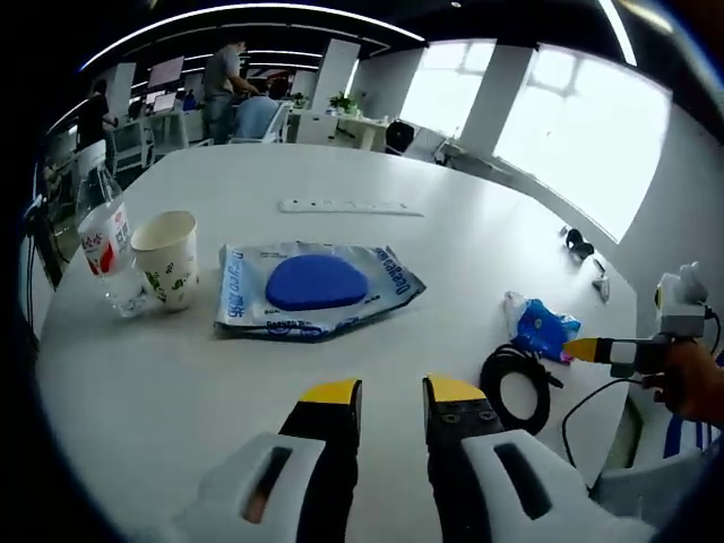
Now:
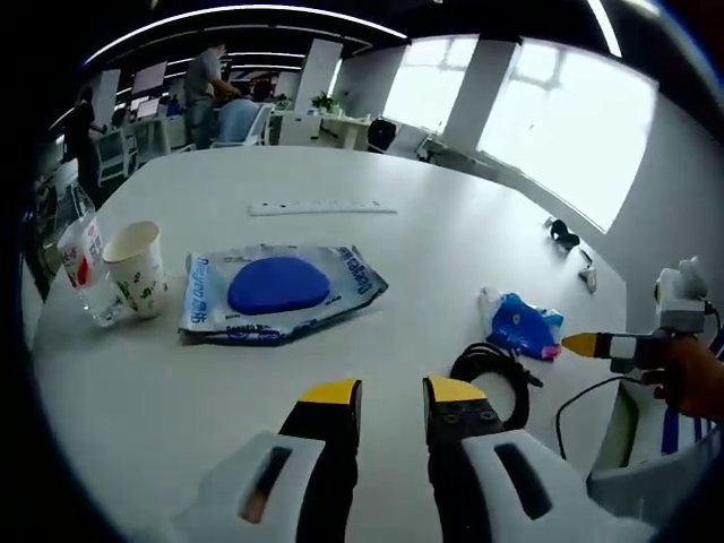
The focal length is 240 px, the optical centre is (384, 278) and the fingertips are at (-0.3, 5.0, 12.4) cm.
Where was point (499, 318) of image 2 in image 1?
[523, 322]
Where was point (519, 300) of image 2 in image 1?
[542, 305]
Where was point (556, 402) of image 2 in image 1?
[571, 403]
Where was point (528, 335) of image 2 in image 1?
[549, 339]
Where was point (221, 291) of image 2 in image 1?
[258, 285]
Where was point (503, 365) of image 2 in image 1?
[527, 366]
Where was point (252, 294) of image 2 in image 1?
[291, 290]
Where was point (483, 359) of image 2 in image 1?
[509, 360]
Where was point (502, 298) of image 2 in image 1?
[527, 303]
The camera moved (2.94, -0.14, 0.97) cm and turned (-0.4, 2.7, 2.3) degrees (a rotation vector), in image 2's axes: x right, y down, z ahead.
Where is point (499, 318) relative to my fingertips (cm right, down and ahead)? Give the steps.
Same point in image 1: (523, 322)
Lens distortion: too large to triangulate
Depth by eye ≈ 28.6 cm
Right of the camera ≈ 15.0 cm
Down from the camera ≈ 5.2 cm
Offset = (right, down, depth) - fingertips = (15.0, 5.2, 28.6) - (-0.3, 5.0, 12.4) = (15.3, 0.2, 16.2) cm
If I closed now, would that point be between the fingertips? no
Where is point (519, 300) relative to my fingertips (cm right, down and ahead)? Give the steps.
Same point in image 1: (542, 305)
Lens distortion: too large to triangulate
Depth by eye ≈ 29.1 cm
Right of the camera ≈ 18.5 cm
Down from the camera ≈ 3.0 cm
Offset = (right, down, depth) - fingertips = (18.5, 3.0, 29.1) - (-0.3, 5.0, 12.4) = (18.8, -2.0, 16.7) cm
If I closed now, would that point be between the fingertips? no
